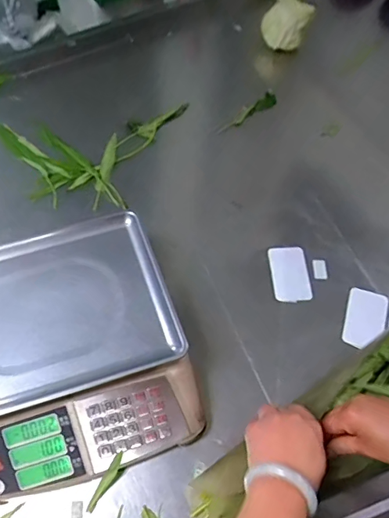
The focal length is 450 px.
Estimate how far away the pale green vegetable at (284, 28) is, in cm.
93.7
